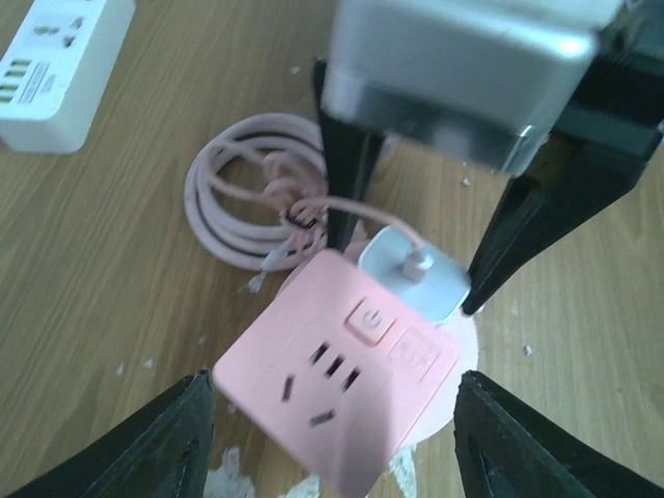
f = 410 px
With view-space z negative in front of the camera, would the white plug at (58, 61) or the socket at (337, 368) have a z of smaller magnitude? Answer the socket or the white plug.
the socket
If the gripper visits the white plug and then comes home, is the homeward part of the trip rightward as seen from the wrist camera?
yes
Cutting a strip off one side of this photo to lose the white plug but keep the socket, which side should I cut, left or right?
left
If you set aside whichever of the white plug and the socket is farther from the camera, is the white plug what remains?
no
